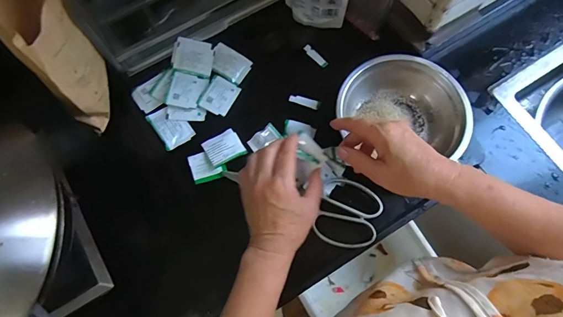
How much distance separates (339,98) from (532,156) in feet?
0.998

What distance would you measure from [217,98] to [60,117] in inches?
9.63

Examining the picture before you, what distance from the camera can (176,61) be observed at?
1.888 feet

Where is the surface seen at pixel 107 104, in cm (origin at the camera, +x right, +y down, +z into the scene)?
(-25.9, -8.1, 53.5)

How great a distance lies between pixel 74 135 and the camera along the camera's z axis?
0.557 metres

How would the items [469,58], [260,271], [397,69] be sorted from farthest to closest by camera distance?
[469,58], [397,69], [260,271]

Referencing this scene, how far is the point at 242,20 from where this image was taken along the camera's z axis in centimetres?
59.8

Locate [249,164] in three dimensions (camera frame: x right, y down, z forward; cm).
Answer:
(-3.8, 0.8, 42.9)

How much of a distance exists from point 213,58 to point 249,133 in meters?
0.137

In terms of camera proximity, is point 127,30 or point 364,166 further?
point 127,30

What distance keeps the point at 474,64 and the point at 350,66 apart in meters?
0.199

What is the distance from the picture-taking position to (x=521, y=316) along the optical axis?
25.1cm

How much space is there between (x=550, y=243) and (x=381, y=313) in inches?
6.56

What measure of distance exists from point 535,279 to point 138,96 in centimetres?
54.3

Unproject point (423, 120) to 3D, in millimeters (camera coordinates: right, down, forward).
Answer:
(219, -59, 554)

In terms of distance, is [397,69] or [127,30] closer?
[397,69]

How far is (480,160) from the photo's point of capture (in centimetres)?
53.8

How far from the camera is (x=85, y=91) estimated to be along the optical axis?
0.485 meters

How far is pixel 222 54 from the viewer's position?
586 mm

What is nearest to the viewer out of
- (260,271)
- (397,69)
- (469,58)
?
(260,271)

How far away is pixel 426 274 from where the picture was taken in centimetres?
36.3

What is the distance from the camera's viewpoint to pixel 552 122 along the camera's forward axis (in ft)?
2.560

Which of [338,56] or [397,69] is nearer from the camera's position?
[397,69]
